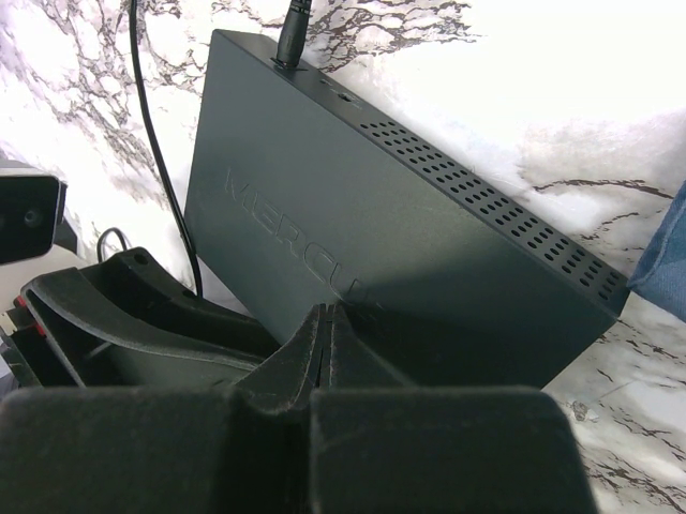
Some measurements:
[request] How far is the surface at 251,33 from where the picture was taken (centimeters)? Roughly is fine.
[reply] Approximately 16 centimeters
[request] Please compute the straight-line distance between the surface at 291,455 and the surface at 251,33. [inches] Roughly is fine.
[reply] Approximately 6 inches
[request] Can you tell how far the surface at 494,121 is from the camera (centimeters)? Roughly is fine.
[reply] Approximately 12 centimeters
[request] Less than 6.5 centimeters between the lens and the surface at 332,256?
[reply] No
